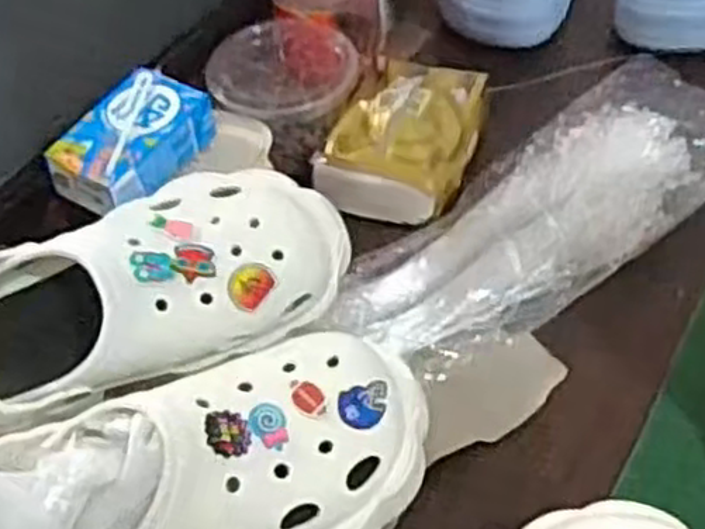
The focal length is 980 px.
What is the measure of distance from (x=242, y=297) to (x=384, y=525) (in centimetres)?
14.9

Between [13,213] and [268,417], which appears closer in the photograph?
[268,417]

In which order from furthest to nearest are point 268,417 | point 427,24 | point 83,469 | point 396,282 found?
1. point 427,24
2. point 396,282
3. point 268,417
4. point 83,469

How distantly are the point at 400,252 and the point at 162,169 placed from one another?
173mm

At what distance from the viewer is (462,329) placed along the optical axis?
631 millimetres

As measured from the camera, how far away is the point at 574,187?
69.6cm

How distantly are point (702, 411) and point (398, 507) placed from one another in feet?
0.646

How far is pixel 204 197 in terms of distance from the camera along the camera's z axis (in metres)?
0.591

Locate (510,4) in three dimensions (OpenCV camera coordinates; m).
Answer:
(0.128, -0.213, 0.809)

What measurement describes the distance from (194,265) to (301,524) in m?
0.159

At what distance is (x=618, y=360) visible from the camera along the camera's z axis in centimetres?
62.9

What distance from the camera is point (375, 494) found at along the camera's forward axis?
20.55 inches

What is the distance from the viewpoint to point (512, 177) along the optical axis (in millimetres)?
703

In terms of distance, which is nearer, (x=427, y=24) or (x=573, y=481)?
(x=573, y=481)

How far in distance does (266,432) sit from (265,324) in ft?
0.262

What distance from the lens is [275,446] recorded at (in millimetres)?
503

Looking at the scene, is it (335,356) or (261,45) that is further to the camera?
(261,45)

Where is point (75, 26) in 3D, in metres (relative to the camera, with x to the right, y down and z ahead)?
(-0.262, -0.225, 0.904)

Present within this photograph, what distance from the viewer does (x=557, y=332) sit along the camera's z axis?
642 mm

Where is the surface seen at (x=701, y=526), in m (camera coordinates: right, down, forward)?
(0.192, 0.145, 0.555)

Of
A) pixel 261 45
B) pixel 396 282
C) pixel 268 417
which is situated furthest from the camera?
pixel 261 45

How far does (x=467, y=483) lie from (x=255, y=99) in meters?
0.342

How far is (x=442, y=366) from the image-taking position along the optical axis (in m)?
0.615
